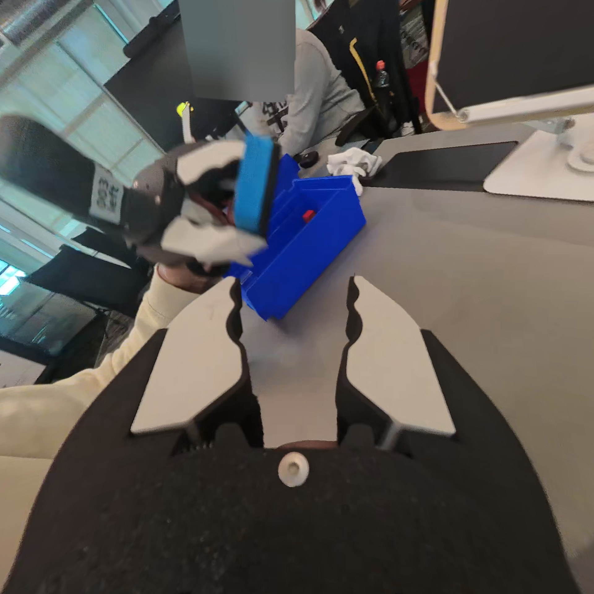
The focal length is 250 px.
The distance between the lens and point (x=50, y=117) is 362.9 cm.
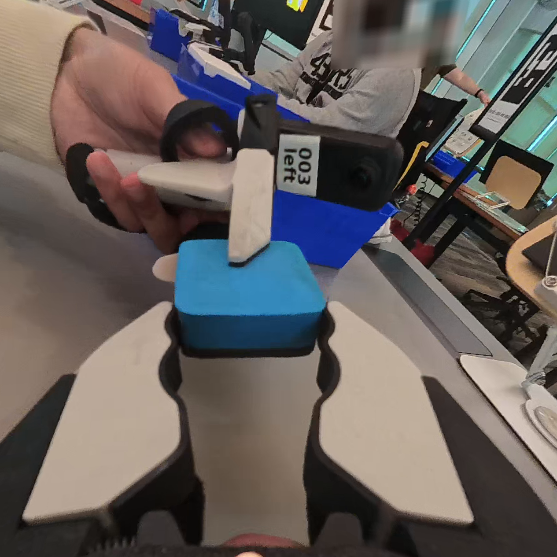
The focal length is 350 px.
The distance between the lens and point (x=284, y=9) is 348.9 cm.
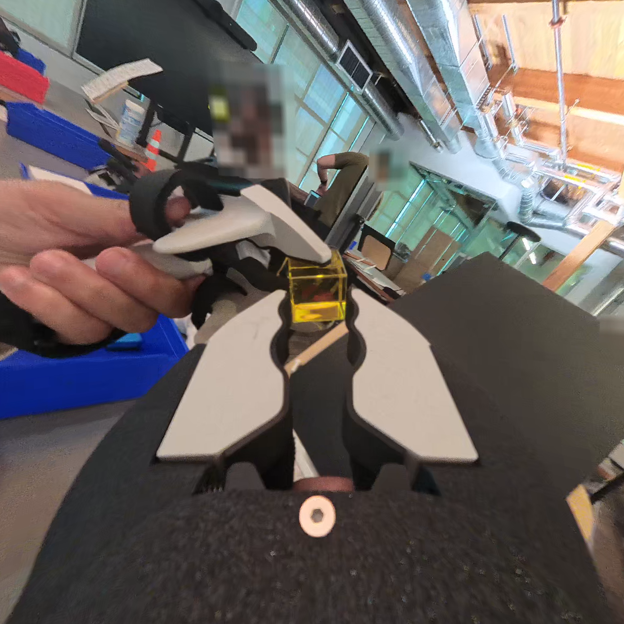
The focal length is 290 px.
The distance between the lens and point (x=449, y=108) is 426.0 cm.
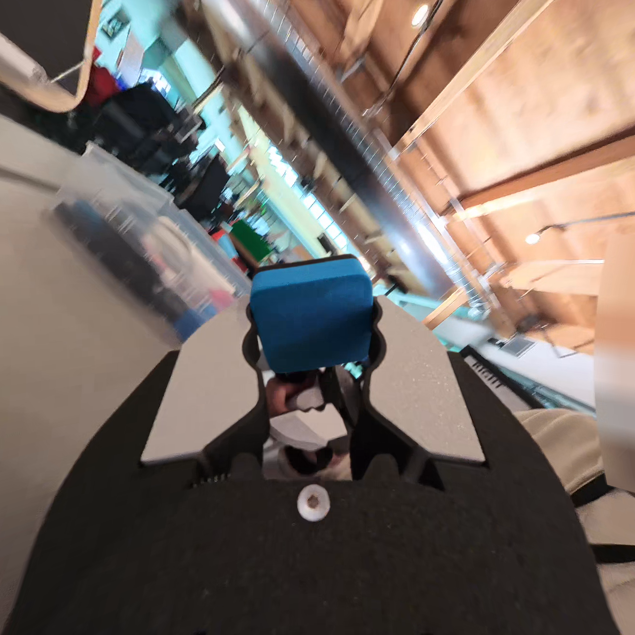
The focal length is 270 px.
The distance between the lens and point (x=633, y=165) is 183.6 cm.
